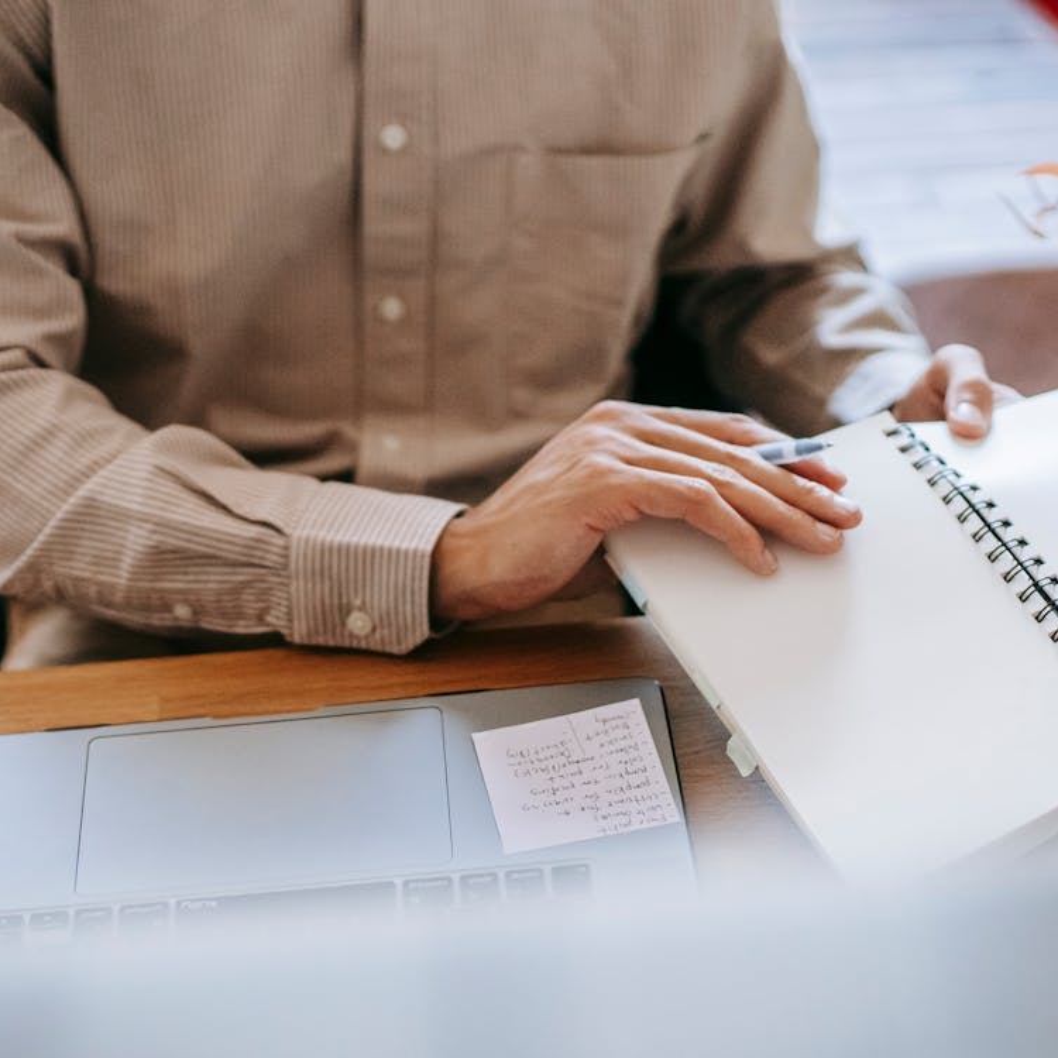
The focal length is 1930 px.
### Find out if the sticky note near [576, 777] is farther than 0.4 meters from the camera
Yes.

### Please report the distance between the lens and the laptop near [222, 825]. Tell me briefly.
Looks like 0.815 meters.

### The laptop near [222, 825] from the laptop keyboard near [256, 906], distance? Tell me briefly.
Just about 0.042 meters.

